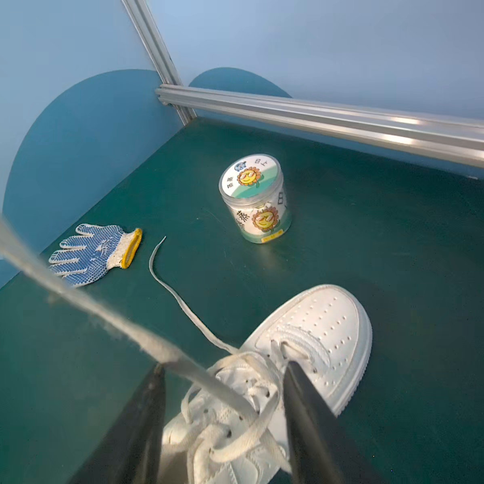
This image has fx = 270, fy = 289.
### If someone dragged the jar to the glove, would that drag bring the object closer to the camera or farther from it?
Farther.

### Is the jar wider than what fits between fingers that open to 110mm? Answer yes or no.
No.

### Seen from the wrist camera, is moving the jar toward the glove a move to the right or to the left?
Left.

